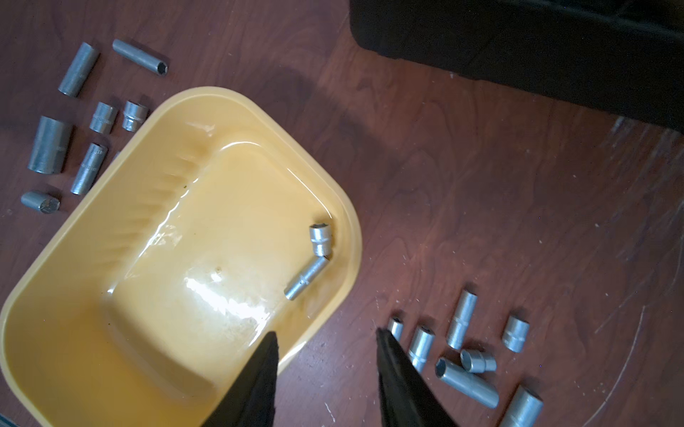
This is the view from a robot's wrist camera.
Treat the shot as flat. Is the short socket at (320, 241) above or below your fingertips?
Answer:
above
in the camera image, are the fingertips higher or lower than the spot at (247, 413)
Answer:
higher
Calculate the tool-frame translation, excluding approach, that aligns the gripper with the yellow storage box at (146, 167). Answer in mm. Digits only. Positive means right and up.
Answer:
-136, 36
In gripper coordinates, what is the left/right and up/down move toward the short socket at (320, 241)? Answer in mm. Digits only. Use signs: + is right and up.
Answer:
-11, -21
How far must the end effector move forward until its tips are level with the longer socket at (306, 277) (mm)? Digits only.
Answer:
96
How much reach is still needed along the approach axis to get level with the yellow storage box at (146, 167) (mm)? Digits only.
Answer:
105
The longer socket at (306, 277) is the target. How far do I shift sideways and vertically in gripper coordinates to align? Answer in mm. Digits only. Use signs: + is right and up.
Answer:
-23, -51
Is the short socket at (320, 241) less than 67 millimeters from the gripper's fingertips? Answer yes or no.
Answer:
no
